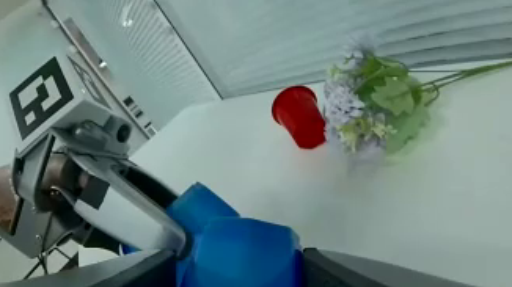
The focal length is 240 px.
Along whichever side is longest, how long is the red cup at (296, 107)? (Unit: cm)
approximately 9.2 centimetres
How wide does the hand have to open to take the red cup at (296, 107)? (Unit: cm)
approximately 5.2 centimetres
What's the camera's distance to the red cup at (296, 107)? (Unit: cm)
approximately 32.1 centimetres
